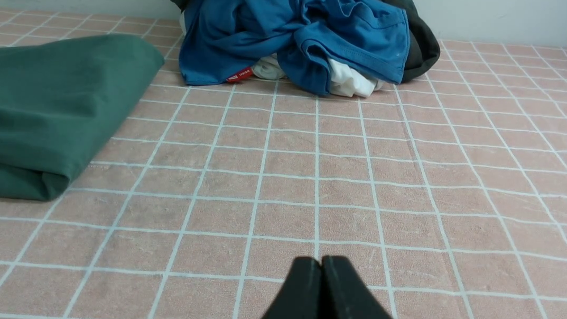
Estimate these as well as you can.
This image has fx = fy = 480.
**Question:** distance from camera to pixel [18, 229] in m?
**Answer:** 0.333 m

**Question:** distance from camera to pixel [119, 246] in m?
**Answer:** 0.324 m

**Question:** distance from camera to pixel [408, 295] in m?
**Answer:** 0.298 m

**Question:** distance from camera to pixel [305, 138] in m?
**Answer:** 0.453 m

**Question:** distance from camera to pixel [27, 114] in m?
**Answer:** 0.378 m

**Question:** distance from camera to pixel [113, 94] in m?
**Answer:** 0.431 m

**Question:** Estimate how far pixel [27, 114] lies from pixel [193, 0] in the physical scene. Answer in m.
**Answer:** 0.253 m

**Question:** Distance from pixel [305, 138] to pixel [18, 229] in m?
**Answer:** 0.242 m

